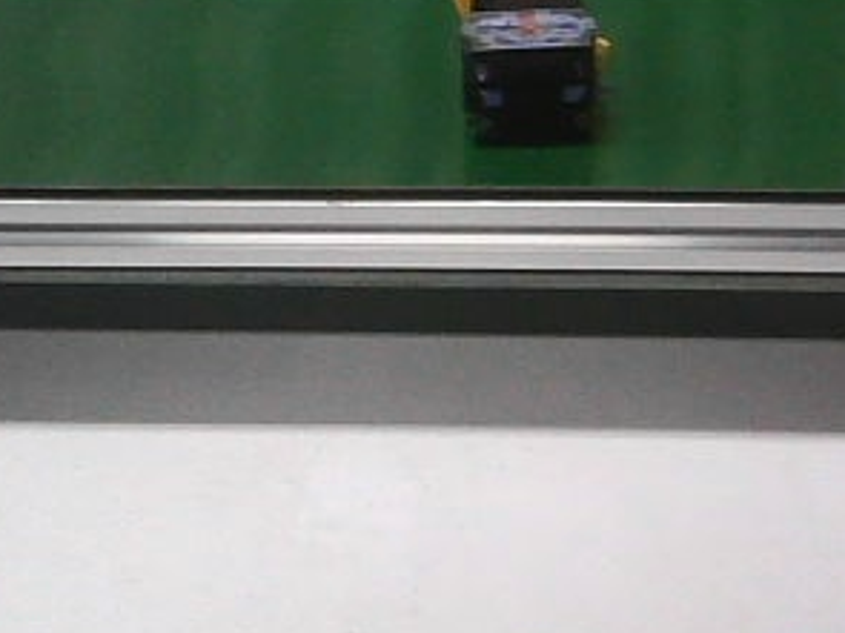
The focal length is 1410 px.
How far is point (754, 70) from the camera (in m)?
0.423
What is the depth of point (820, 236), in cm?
35.9
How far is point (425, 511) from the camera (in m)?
0.349
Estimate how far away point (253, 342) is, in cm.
41.6
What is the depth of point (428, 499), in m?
0.354
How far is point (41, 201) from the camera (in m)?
0.365
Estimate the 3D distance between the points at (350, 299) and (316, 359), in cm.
3.4
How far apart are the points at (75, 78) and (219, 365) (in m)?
0.097
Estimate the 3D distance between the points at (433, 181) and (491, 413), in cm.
6.9
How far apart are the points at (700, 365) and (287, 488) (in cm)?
12.0
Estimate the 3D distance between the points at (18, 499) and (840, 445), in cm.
21.1
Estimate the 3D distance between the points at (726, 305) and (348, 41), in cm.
14.4
